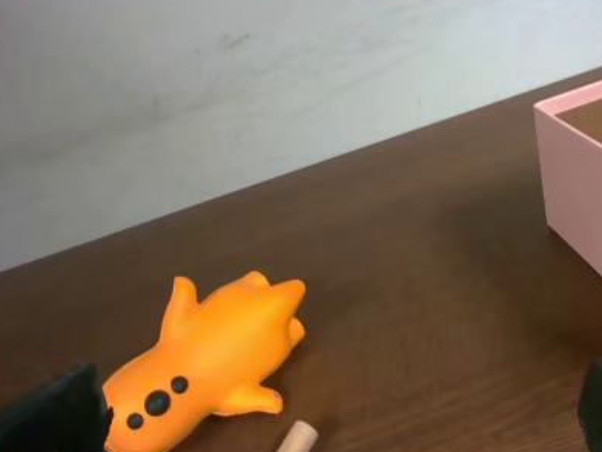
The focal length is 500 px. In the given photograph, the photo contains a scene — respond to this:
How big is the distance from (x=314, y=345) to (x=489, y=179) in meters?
0.24

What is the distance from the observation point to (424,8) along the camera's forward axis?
54.9 centimetres

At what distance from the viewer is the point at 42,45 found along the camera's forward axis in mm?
561

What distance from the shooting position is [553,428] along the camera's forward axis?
246 mm

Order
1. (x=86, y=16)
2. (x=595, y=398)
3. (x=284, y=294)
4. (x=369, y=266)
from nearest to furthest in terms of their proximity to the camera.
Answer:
(x=595, y=398) < (x=284, y=294) < (x=369, y=266) < (x=86, y=16)

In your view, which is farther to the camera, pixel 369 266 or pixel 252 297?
pixel 369 266

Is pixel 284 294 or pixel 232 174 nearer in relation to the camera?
pixel 284 294

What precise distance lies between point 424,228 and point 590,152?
0.18 meters

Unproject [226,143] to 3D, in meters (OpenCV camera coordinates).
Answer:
(-0.090, -0.101, 0.621)

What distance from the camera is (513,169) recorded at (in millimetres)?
460

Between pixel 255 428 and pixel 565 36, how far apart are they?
21.94 inches

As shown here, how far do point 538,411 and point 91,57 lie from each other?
0.55m

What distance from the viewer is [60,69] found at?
57.4cm

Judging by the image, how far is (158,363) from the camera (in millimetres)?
308

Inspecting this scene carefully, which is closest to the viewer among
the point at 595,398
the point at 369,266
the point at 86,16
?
the point at 595,398

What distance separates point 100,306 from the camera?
522mm

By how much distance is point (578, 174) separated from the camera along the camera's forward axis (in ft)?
0.98

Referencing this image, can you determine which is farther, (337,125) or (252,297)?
(337,125)

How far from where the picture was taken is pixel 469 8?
0.55 m

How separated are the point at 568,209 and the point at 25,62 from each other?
569mm

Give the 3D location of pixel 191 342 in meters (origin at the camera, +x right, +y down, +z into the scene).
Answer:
(-0.066, 0.071, 0.314)

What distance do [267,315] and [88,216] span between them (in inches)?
16.70

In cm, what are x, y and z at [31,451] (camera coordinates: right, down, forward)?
(-4.0, 3.3, 7.8)
